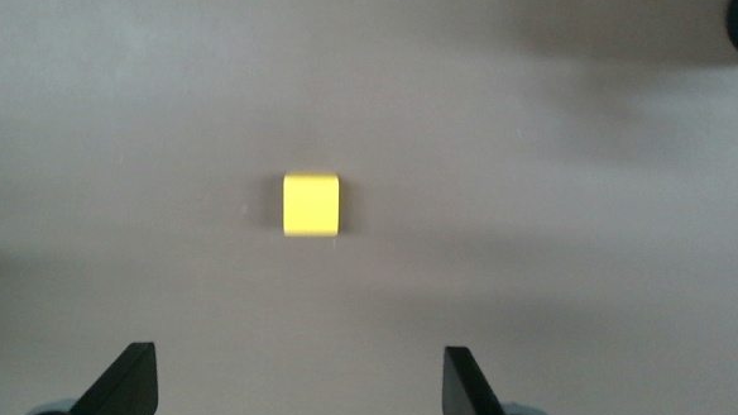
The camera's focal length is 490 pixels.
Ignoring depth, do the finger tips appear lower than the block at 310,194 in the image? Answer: Yes.
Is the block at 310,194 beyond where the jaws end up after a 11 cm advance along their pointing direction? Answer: yes
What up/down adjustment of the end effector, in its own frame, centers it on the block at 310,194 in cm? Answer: 1.5 cm up in the wrist view.
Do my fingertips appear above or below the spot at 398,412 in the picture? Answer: The fingertips appear above the spot at 398,412 in the picture.
